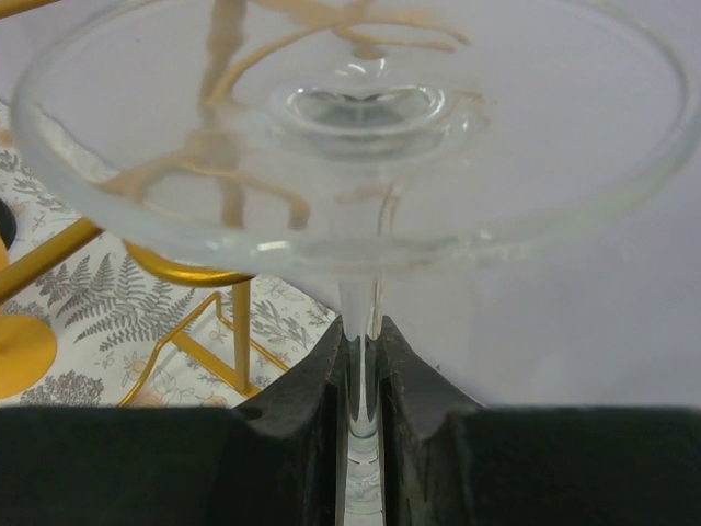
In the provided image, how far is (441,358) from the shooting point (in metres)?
0.455

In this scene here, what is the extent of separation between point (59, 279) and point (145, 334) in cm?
9.8

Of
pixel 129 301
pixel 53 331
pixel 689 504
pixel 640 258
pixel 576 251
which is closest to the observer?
pixel 689 504

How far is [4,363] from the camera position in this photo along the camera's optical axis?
38.4 centimetres

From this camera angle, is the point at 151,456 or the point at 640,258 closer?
the point at 151,456

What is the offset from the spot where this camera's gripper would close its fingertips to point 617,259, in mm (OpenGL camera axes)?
(163, 22, -141)

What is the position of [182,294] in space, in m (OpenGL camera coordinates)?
(-0.160, -0.030, -0.456)

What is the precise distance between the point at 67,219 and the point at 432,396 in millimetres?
497

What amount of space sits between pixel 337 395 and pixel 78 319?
40.8 cm

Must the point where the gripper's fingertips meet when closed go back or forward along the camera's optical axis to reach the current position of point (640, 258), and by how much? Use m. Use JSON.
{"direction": "forward", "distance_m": 0.132}

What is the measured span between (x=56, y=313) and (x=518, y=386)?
41.5cm

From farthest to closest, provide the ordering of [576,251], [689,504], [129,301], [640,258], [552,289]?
[129,301], [552,289], [576,251], [640,258], [689,504]

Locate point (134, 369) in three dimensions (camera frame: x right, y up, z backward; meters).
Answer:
(-0.183, -0.091, -0.405)

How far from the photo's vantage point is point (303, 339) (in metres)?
0.457

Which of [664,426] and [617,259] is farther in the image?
[617,259]

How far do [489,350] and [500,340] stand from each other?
2.0 centimetres

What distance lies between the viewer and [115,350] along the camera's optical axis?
0.412 meters

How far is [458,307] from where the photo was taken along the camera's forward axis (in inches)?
15.51

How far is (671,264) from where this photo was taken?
0.273m

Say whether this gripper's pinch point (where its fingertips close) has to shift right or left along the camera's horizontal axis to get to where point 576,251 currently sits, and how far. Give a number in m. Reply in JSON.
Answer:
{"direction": "right", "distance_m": 0.142}

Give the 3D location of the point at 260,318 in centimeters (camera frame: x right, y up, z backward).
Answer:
(-8.7, -5.3, -45.9)

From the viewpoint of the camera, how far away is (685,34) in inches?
7.95

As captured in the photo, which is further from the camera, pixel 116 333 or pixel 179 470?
pixel 116 333

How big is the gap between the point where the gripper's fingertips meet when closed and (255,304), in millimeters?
332

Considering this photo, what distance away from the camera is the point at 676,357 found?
0.315 meters

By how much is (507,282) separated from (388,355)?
0.267 meters

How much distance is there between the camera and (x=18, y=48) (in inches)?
18.34
